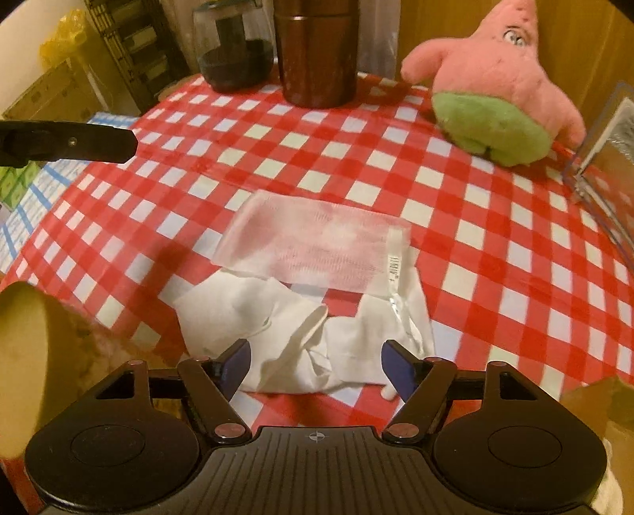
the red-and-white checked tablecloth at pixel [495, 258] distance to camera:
228 mm
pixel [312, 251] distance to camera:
225 mm
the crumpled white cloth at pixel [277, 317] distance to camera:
193 mm
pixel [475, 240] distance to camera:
238 mm
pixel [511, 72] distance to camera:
193 mm
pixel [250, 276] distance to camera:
221 mm
